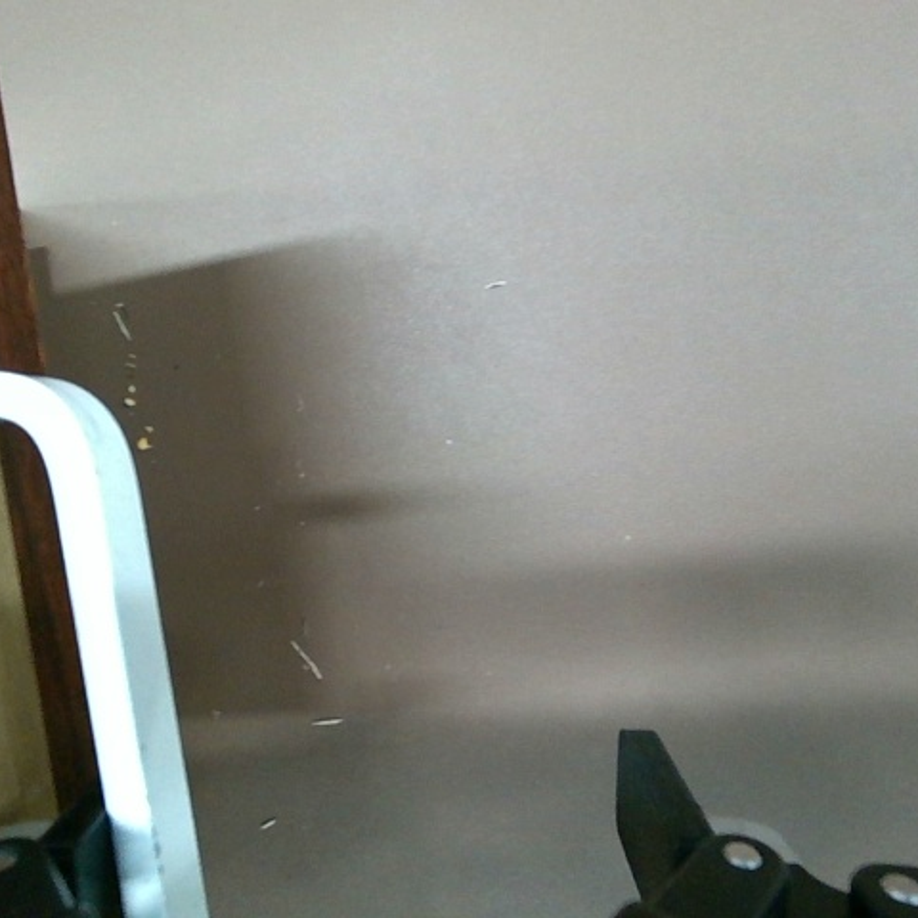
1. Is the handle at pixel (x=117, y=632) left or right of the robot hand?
Easy: left.
